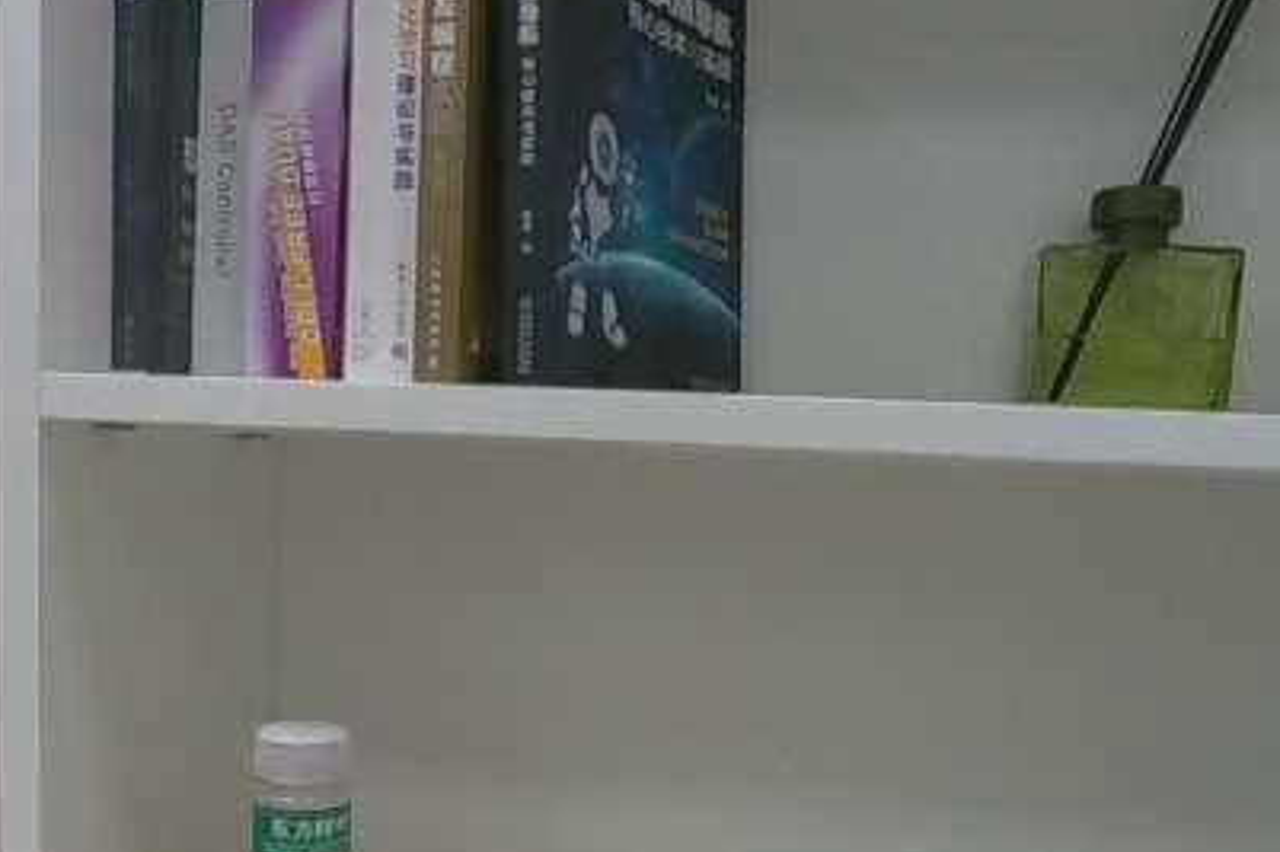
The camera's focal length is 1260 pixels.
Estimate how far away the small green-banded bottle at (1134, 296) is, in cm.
55.8
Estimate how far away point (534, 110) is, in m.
0.49
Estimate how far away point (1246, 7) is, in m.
0.58
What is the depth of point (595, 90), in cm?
51.9
